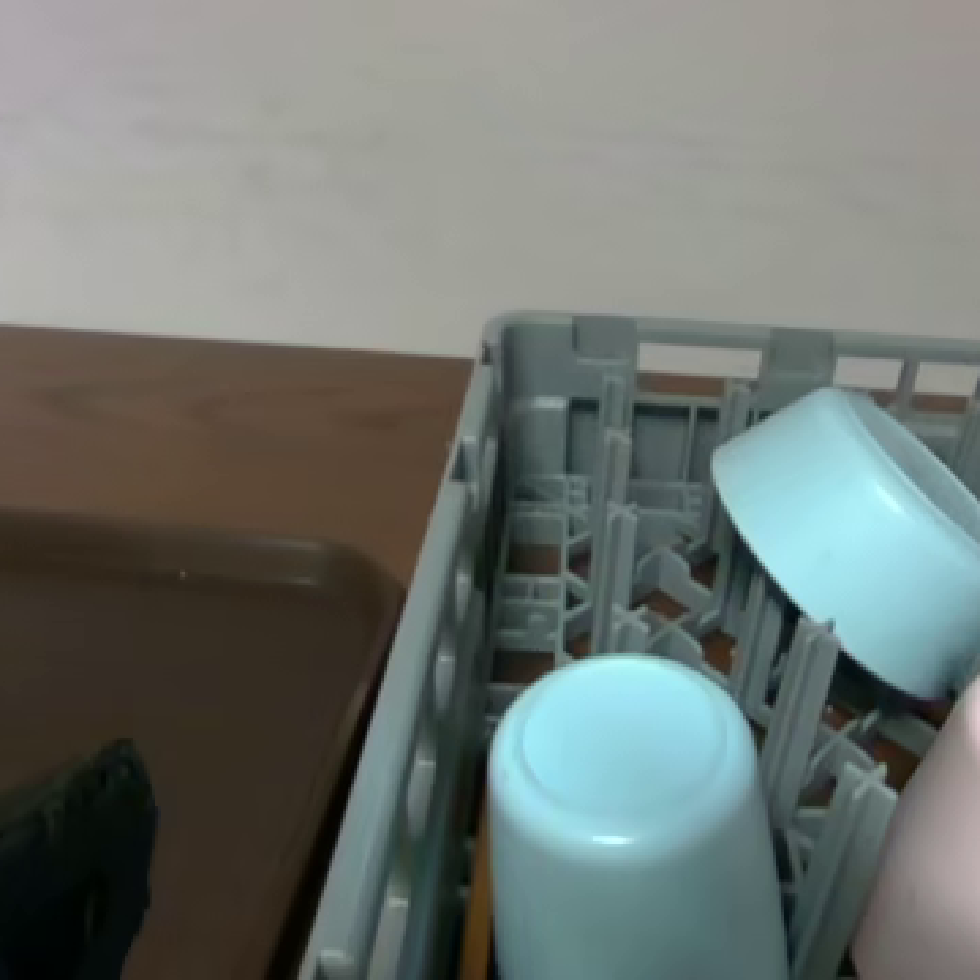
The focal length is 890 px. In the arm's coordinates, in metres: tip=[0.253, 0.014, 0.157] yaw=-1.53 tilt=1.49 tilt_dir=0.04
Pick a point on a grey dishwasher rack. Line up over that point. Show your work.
Grey dishwasher rack: pixel (434, 736)
Going straight down, the gripper lands: below the image
Error right in the image ~ -0.029 m
Error up in the image ~ 0.096 m
Image right, in the arm's axes = (cos(yaw), sin(yaw)) = (cos(-1.53), sin(-1.53)) = (0.041, -0.999)
Image up, in the arm's axes = (-sin(yaw), cos(yaw)) = (0.999, 0.041)
Move = error right * image right + error up * image up = -0.029 * (0.041, -0.999) + 0.096 * (0.999, 0.041) = (0.095, 0.033) m
New position = tip + move = (0.253, 0.014) + (0.095, 0.033) = (0.348, 0.047) m
Distance to move = sqrt(0.095**2 + 0.033**2) = 0.101 m
Lined up already (within 0.02 m)? 0.101 >= 0.02, so no
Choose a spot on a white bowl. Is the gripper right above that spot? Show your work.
White bowl: pixel (869, 532)
Going straight down, the gripper lands: below the image
Error right in the image ~ 0.097 m
Error up in the image ~ 0.165 m
Image right, in the arm's axes = (cos(yaw), sin(yaw)) = (cos(-1.53), sin(-1.53)) = (0.041, -0.999)
Image up, in the arm's axes = (-sin(yaw), cos(yaw)) = (0.999, 0.041)
Move = error right * image right + error up * image up = 0.097 * (0.041, -0.999) + 0.165 * (0.999, 0.041) = (0.169, -0.090) m
New position = tip + move = (0.253, 0.014) + (0.169, -0.090) = (0.422, -0.076) m
Distance to move = sqrt(0.169**2 + (-0.090)**2) = 0.191 m
Lined up (within 0.02 m)? 0.191 >= 0.02, so no
